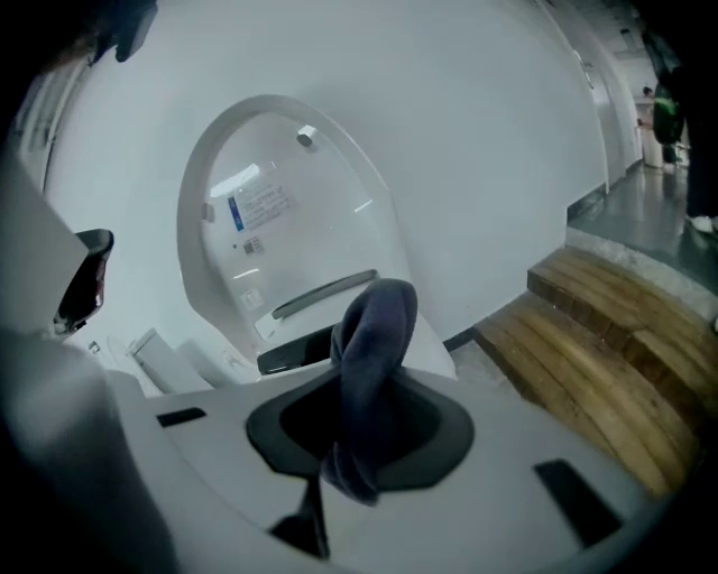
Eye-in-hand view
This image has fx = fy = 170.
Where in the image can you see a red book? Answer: no red book in this image
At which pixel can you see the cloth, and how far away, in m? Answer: (376, 360), 0.090 meters
